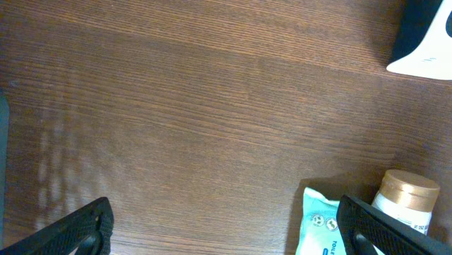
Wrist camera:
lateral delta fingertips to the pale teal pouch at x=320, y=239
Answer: Right 11.1 centimetres
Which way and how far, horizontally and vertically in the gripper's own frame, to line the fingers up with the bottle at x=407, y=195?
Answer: Right 19.3 centimetres, then down 9.8 centimetres
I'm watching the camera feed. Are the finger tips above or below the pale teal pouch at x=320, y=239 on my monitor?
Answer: Above
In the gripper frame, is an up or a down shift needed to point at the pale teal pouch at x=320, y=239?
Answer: Down
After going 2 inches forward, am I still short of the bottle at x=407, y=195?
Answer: Yep
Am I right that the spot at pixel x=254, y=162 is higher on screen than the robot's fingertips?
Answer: Yep
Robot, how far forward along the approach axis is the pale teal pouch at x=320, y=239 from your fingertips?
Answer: 11.2 centimetres
